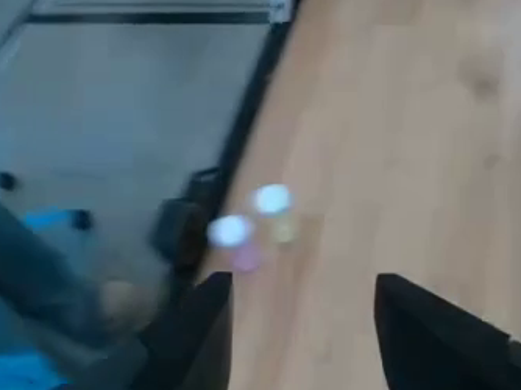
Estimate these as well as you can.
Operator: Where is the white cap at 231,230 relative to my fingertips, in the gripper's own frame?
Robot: Left by 0.032 metres / down by 0.102 metres / forward by 0.281 metres
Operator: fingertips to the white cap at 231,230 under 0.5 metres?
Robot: Yes
